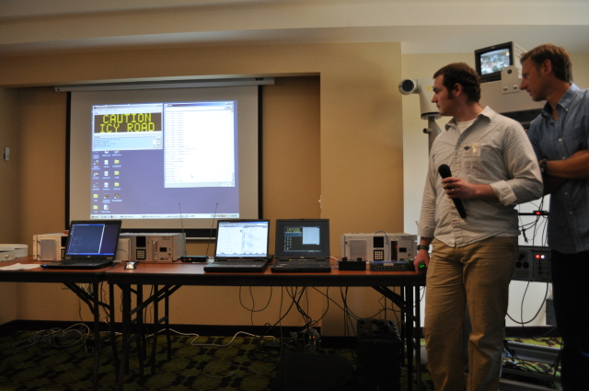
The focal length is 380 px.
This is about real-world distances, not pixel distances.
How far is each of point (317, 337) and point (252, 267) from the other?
1281 mm

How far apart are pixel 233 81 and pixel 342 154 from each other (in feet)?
4.31

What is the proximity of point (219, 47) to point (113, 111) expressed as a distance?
1.29m

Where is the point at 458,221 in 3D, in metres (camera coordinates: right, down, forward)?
(0.77, 0.12, 1.80)

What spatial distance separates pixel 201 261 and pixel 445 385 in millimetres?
1878

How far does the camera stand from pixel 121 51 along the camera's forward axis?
3770mm

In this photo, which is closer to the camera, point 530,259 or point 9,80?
point 530,259

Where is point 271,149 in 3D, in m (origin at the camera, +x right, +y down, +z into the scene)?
(-0.23, -0.47, 3.88)

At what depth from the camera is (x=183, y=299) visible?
12.7 feet

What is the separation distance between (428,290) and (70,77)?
3831mm

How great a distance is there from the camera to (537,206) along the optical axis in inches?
146

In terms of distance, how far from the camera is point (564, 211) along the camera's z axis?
1.77 meters

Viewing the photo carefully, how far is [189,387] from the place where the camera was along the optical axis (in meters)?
2.63

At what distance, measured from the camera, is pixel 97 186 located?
12.8 ft

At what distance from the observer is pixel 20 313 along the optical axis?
403 centimetres

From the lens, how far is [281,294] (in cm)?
379

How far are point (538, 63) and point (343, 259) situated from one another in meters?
1.53

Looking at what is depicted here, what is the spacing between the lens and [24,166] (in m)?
4.11

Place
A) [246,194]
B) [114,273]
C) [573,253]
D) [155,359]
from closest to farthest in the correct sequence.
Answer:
[573,253]
[114,273]
[155,359]
[246,194]

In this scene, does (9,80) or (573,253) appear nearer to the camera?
(573,253)

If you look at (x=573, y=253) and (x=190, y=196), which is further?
(x=190, y=196)

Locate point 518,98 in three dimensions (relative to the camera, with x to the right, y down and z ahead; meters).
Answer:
(1.47, -0.63, 2.50)

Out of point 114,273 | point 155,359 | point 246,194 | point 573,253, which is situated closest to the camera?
point 573,253
